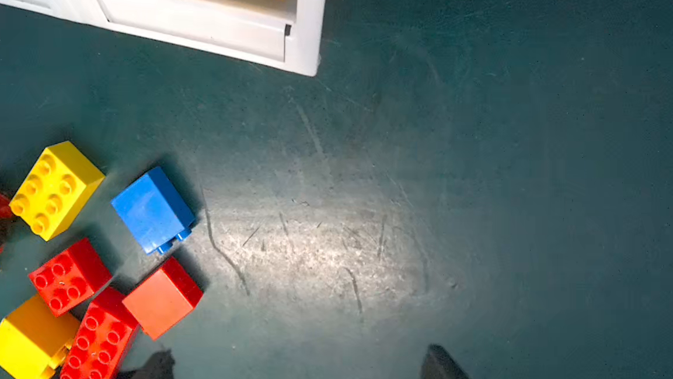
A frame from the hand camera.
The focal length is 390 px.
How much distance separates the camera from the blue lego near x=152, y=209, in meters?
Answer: Its depth is about 0.233m.
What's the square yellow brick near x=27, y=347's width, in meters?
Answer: Around 0.043m, I'd say.
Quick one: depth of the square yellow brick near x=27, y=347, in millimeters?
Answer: That's 246mm.
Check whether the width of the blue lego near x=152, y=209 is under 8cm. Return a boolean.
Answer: true
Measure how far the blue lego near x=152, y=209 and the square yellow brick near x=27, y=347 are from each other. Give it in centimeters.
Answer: ~11.8cm
